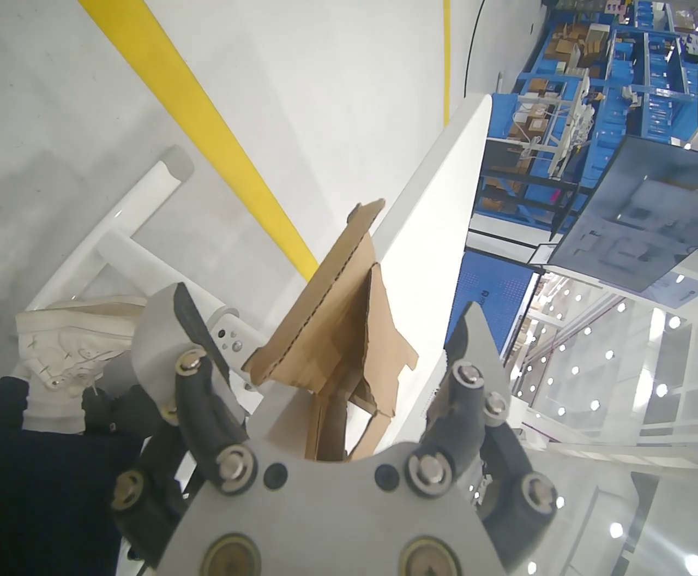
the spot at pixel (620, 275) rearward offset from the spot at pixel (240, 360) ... 1.91 m
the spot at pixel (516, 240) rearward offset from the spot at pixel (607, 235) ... 1.08 m
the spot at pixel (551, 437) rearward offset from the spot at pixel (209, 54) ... 3.97 m
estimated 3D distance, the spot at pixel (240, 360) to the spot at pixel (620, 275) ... 3.34 m
